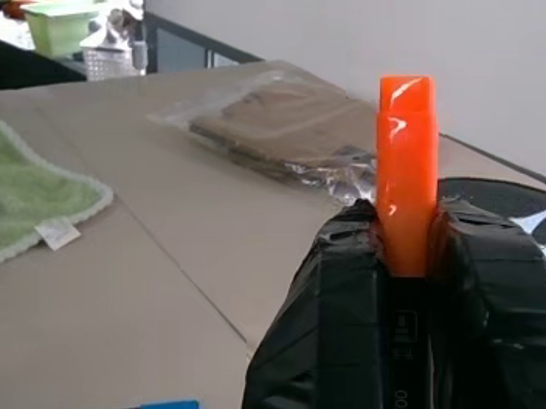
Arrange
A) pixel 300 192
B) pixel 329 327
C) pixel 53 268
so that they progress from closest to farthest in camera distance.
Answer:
pixel 329 327, pixel 53 268, pixel 300 192

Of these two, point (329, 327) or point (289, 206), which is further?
point (289, 206)

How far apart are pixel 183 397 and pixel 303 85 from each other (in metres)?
0.471

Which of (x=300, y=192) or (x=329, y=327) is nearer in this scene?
(x=329, y=327)

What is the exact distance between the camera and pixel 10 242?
468 mm

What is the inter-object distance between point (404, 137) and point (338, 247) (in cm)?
2.3

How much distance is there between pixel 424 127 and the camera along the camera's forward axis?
9.3 cm

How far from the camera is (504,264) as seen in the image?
2.75 inches

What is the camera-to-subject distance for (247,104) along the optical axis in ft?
2.256

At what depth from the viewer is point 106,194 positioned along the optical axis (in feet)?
1.760

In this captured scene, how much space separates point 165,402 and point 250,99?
1.394 feet

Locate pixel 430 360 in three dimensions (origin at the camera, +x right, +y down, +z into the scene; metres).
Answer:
(0.022, 0.022, 0.084)

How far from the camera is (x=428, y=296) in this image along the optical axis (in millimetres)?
86

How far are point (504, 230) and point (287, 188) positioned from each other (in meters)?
0.501

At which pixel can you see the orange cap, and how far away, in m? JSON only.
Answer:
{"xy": [405, 166], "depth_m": 0.091}

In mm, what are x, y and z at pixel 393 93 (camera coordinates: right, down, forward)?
(19, -18, 95)

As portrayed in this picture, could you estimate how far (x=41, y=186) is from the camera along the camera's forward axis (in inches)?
21.42

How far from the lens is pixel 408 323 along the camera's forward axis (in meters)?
0.085
